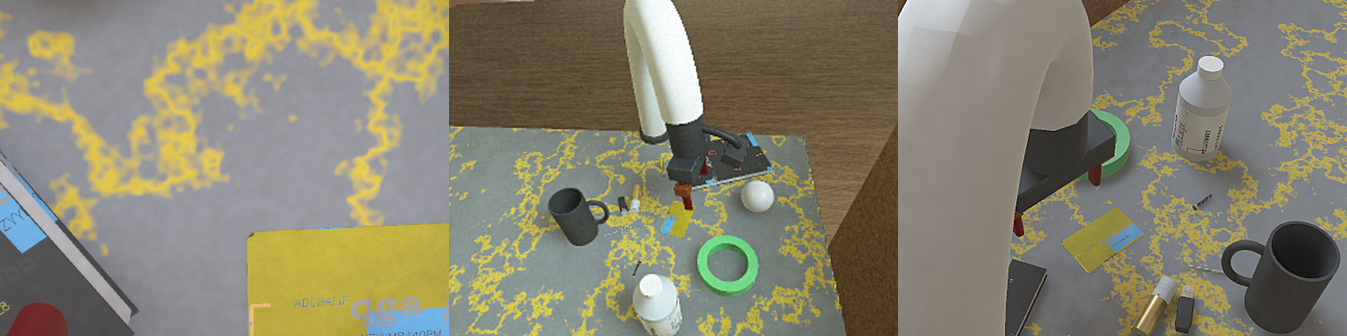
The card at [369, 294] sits 18.4 cm from the camera.
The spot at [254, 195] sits 17.3 cm from the camera.
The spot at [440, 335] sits 19.1 cm from the camera.
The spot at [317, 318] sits 18.6 cm from the camera.
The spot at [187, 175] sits 17.0 cm from the camera.
